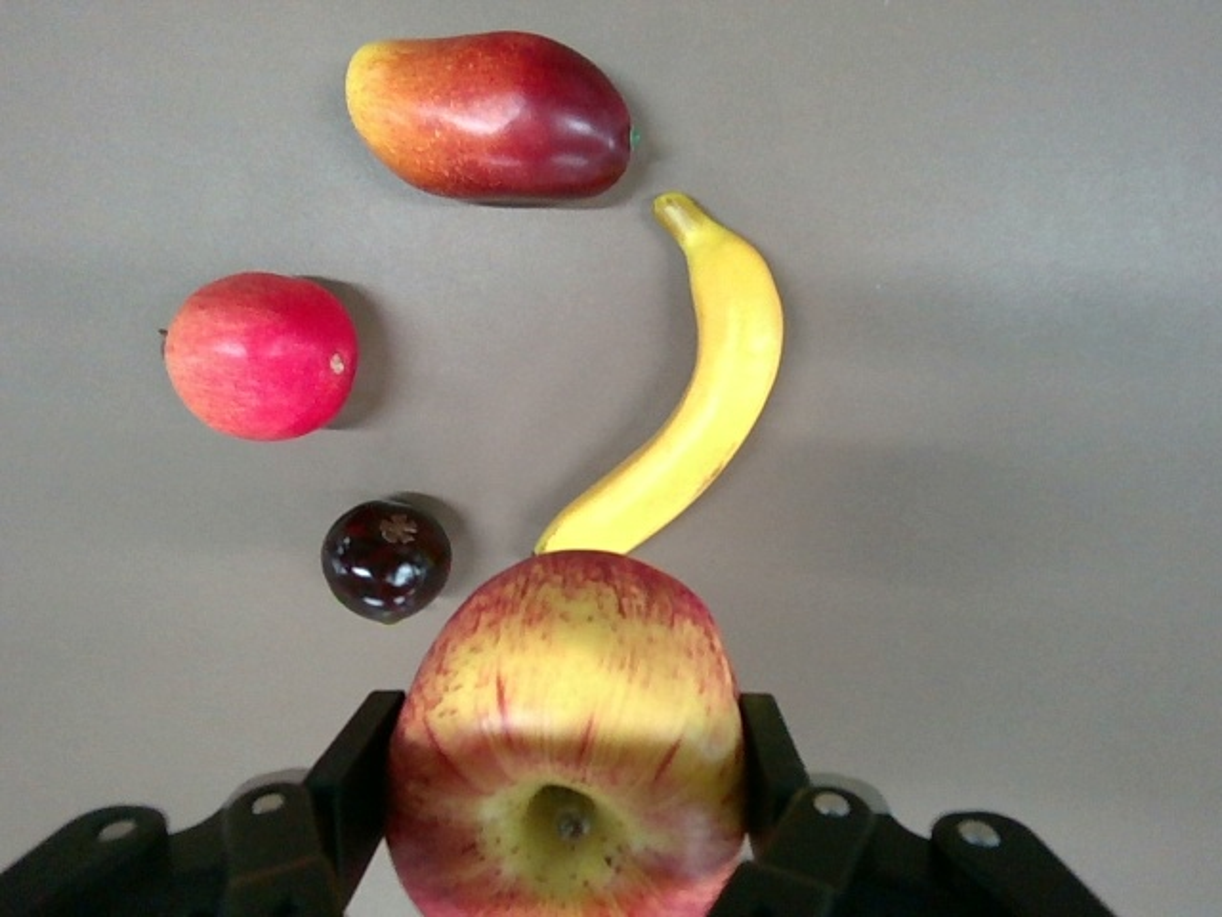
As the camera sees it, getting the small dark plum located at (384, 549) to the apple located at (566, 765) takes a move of 4.0 in to the right, 0.4 in down and 8.9 in back.
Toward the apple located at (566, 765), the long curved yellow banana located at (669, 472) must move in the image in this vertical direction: down.
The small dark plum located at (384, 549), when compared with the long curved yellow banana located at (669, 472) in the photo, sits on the left.
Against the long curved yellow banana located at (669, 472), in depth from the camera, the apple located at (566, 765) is closer.
